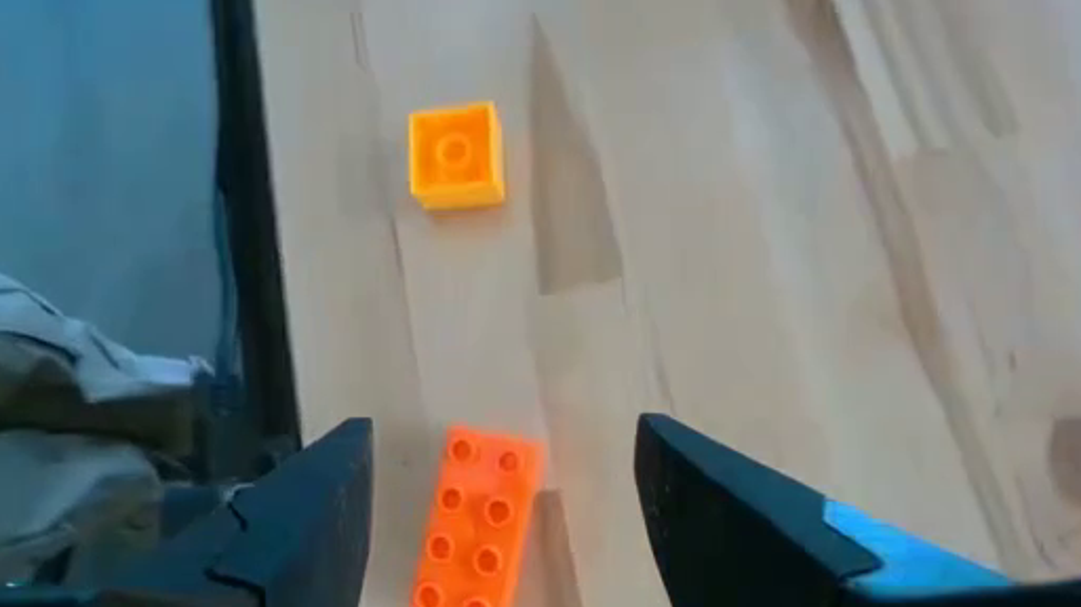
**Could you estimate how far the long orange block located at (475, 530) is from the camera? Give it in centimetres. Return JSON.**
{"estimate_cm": 21.8}

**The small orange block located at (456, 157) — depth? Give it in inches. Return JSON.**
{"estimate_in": 9.6}

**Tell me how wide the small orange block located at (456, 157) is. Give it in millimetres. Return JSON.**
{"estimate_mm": 34}

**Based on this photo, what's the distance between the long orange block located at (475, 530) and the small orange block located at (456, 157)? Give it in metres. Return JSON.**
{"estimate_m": 0.129}

